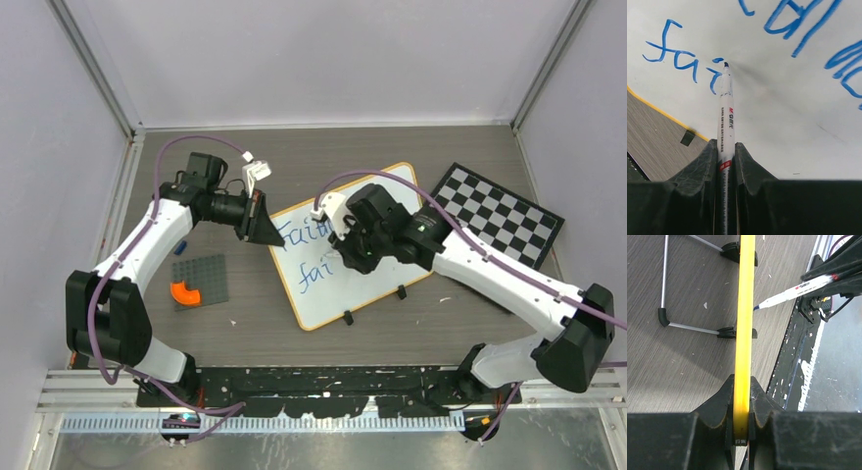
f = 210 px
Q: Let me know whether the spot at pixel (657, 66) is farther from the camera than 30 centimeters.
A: No
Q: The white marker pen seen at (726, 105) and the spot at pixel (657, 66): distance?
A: 11 centimeters
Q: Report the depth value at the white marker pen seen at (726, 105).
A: 14 centimeters
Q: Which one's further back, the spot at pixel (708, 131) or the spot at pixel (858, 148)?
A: The spot at pixel (708, 131)
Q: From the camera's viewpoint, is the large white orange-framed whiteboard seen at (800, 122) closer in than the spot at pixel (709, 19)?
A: No
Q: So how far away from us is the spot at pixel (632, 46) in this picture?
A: 19 centimeters
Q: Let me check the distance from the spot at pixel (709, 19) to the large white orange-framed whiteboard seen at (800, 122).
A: 11 centimeters
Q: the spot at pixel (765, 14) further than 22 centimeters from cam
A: No
